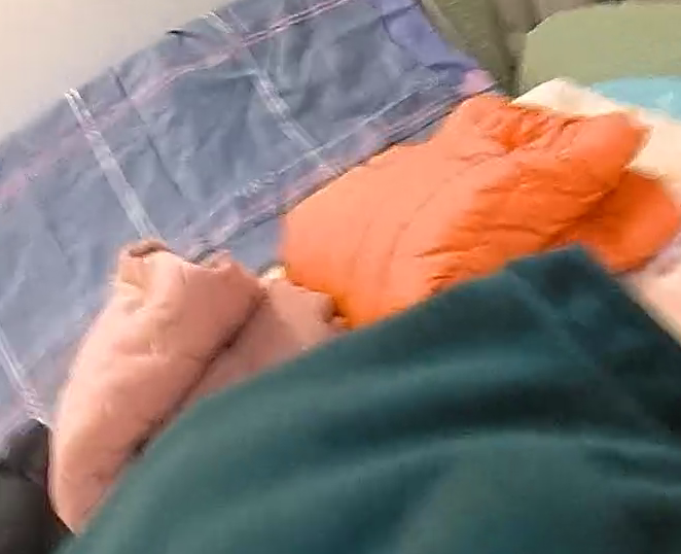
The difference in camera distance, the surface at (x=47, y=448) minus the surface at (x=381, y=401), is 23 centimeters.
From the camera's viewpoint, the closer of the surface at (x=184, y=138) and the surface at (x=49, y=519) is the surface at (x=49, y=519).
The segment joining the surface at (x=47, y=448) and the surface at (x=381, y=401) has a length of 34 centimeters.
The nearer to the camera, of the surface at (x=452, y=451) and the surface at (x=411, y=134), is the surface at (x=452, y=451).
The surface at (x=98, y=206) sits 101 centimeters from the camera.
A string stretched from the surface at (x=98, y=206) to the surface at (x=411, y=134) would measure 56 centimeters.
